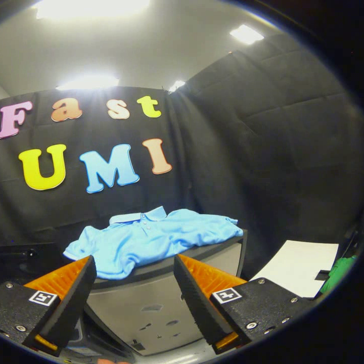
Find the depth of the light blue polo shirt at (153, 240).
(A) 0.32 m
(B) 0.59 m
(A) 0.32 m

Given the point at (271, 225) and the point at (230, 285), return the one closer to the camera.
(A) the point at (230, 285)
(B) the point at (271, 225)
(A) the point at (230, 285)

Is the point at (203, 175) nearer to the camera than the point at (87, 201), or the other way round?
(A) the point at (87, 201)
(B) the point at (203, 175)
(A) the point at (87, 201)

From where the camera stands, is the point at (54, 240) or the point at (242, 115) closer?
(A) the point at (242, 115)
(B) the point at (54, 240)
(B) the point at (54, 240)

I'd like to know the distance between the light blue polo shirt at (153, 240) and the point at (54, 240).
(A) 1.33 m
(B) 0.82 m
(B) 0.82 m

